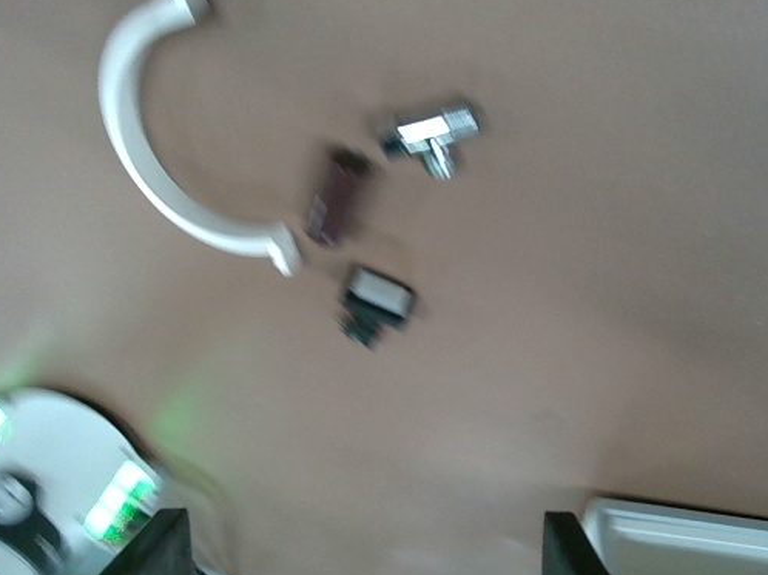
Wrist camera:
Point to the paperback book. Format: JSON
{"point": null}
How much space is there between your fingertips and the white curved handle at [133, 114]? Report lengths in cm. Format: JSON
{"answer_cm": 34.6}
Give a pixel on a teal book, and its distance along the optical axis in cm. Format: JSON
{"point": null, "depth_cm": null}
